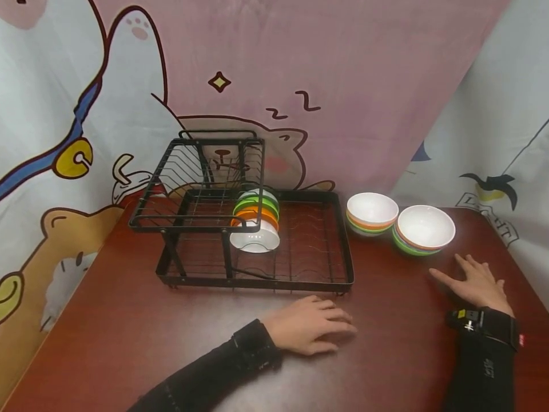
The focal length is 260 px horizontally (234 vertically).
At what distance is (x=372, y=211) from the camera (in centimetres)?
63.0

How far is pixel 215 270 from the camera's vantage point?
613 millimetres

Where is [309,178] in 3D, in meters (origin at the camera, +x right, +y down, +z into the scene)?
(0.091, -0.080, 0.693)

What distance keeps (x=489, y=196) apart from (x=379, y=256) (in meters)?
0.318

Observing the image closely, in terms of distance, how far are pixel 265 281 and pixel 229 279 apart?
7.2cm

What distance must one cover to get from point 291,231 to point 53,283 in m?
0.548

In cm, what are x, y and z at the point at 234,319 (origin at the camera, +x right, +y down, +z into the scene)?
(-8.2, 25.9, 53.9)

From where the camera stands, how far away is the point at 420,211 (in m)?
0.597

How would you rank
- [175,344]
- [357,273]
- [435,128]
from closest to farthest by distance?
[175,344] → [435,128] → [357,273]

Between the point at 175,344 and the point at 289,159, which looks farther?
the point at 289,159

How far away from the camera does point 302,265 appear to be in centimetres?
62.1

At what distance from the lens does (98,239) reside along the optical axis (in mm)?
655

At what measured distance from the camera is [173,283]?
568 millimetres

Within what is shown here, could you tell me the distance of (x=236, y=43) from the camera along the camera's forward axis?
429 mm

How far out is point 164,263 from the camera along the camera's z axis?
55.7cm

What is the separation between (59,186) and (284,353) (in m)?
0.569

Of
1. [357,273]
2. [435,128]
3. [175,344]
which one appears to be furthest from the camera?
[357,273]

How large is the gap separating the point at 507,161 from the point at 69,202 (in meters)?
0.943

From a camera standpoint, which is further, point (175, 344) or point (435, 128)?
point (435, 128)

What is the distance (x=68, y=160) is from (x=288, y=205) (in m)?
0.518

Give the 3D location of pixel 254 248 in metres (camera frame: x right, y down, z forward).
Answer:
(-0.048, 0.113, 0.635)

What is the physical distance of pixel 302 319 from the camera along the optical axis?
44.1 centimetres
